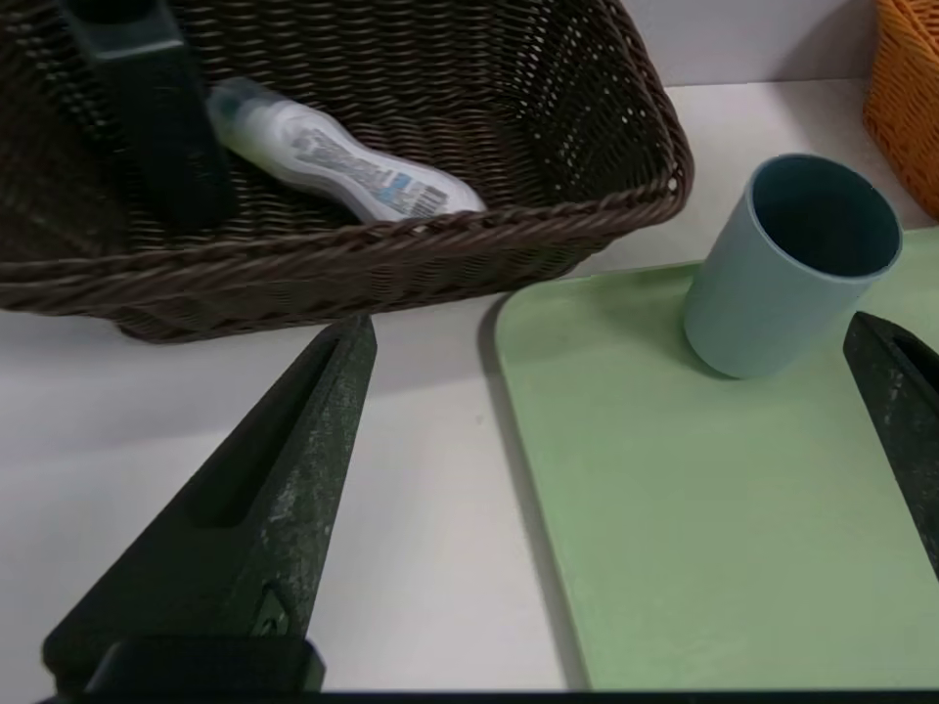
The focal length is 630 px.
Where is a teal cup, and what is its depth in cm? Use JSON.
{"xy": [809, 242], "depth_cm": 32.2}
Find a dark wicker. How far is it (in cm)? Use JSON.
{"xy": [501, 89], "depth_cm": 41.1}
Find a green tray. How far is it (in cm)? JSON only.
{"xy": [748, 580], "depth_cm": 29.9}
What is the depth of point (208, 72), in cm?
34.5
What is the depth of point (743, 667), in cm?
27.9
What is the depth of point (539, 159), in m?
0.394
